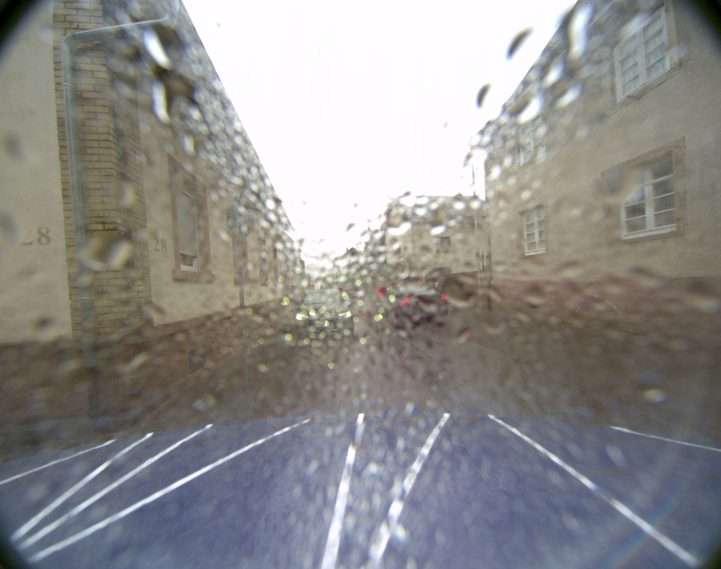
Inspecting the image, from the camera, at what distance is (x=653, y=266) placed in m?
4.99

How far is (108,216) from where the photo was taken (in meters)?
2.92

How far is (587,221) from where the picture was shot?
6212 mm

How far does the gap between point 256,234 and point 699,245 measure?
11073 millimetres

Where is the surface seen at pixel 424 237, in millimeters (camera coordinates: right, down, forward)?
(5120, -4095, 20772)

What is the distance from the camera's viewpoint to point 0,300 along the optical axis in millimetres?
2728

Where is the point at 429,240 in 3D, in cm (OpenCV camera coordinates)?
(556, -386, 2082)

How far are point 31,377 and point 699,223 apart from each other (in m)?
9.71

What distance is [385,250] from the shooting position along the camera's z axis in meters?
30.7

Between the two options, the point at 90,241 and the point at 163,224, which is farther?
the point at 163,224

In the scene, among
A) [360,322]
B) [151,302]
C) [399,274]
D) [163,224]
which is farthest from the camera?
[399,274]

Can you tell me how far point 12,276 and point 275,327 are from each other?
8.09 metres

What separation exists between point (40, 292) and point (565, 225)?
394 inches

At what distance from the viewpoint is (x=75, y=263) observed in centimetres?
279

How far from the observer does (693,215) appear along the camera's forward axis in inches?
173

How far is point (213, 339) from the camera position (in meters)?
5.39

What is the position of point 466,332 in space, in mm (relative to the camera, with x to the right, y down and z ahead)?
(3111, 1345, 7510)

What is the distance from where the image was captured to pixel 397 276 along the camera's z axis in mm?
23401

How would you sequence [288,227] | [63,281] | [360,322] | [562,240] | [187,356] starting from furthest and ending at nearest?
[288,227] > [360,322] > [562,240] > [187,356] > [63,281]

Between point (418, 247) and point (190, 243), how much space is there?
17716 mm

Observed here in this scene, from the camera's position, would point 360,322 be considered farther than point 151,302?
Yes

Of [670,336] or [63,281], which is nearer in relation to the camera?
[63,281]

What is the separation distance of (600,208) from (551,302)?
8.77ft
